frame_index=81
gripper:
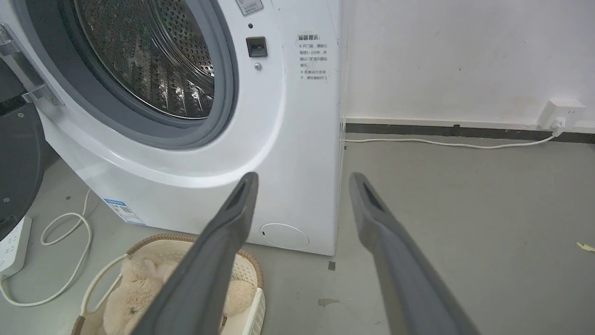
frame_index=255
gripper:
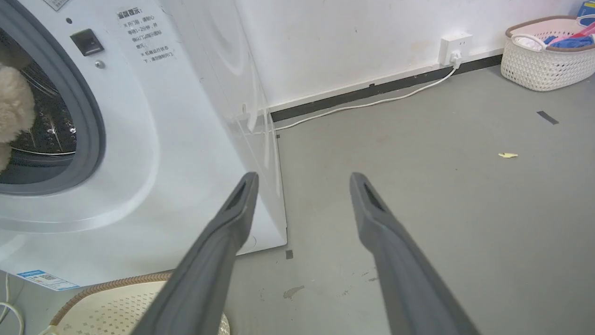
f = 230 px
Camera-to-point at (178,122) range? Maybe 0.270 m.
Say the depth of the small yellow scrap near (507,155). It's roughly 0.582 m from the lens.
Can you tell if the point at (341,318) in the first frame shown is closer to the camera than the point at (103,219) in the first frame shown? yes
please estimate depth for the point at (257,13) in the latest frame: Depth: 0.660 m.
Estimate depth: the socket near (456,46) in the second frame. 0.764 m or so.
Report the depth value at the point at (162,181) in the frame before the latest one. Approximately 0.471 m.
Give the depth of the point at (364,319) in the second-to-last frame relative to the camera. 0.467 m.
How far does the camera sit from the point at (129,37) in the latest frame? Roughly 0.205 m.
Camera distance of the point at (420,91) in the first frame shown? The depth is 0.762 m.
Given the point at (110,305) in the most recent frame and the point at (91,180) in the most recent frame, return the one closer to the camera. The point at (91,180) in the most recent frame is in front.
